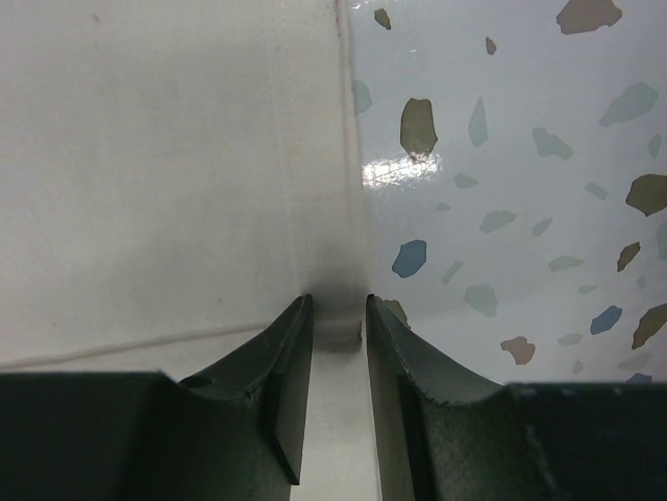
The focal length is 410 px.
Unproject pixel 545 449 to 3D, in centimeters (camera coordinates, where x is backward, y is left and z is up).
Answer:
(-3.0, -1.5, -1.4)

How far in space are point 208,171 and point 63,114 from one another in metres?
0.04

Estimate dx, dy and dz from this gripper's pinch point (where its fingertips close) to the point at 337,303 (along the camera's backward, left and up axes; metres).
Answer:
(-0.005, 0.000, 0.001)

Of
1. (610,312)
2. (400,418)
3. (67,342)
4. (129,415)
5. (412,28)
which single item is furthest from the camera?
(610,312)

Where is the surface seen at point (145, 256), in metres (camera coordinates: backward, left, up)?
(-0.136, 0.065, 0.000)

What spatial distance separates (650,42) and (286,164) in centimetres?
12.4

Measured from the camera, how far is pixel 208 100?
119mm

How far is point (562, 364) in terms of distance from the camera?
0.19 metres

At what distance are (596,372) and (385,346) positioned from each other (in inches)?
6.04

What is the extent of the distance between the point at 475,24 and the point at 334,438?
169 millimetres

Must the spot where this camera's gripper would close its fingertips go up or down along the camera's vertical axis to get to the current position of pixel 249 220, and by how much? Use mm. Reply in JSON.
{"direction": "up", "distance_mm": 30}

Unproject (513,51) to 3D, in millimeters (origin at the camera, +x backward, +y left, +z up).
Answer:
(-126, -53, 64)

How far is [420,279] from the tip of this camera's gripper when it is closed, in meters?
0.03

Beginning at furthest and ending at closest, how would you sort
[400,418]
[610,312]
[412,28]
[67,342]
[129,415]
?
[610,312] → [67,342] → [412,28] → [400,418] → [129,415]

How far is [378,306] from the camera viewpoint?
0.13 metres

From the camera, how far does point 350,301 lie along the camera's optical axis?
0.15 m

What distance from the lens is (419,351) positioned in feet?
0.30

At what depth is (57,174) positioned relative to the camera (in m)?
0.12

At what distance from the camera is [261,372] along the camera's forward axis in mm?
79

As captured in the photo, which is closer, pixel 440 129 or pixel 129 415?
pixel 129 415

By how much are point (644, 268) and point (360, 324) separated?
4.86 inches

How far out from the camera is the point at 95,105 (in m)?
0.12

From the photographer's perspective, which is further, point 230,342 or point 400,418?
point 230,342

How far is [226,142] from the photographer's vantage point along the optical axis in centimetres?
12.4

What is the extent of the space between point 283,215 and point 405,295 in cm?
5.7

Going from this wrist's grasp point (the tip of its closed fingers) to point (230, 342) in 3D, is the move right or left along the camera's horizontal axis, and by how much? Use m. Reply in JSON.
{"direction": "left", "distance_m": 0.041}

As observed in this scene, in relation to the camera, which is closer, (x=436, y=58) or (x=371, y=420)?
(x=436, y=58)
